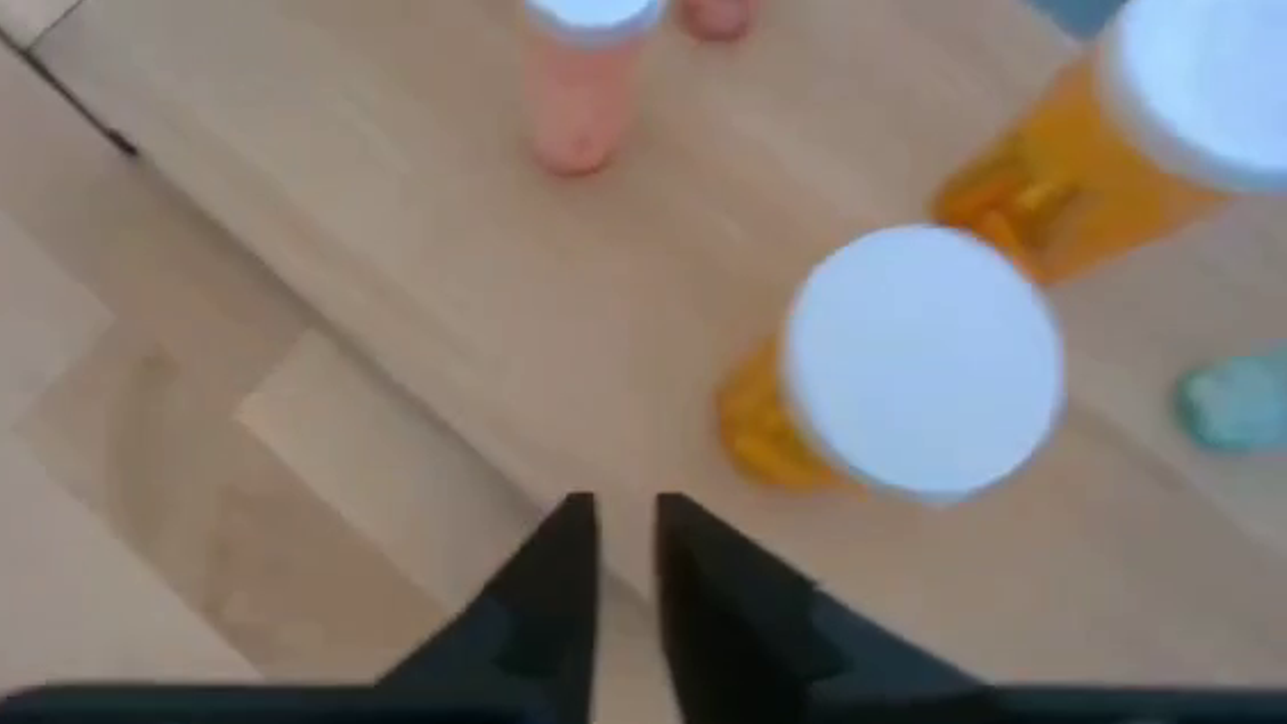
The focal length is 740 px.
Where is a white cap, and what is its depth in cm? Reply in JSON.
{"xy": [925, 348], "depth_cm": 11.7}
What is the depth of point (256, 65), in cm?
19.6
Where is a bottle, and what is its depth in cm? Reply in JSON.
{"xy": [594, 26], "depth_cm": 13.3}
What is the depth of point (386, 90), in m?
0.20
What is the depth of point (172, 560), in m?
0.22
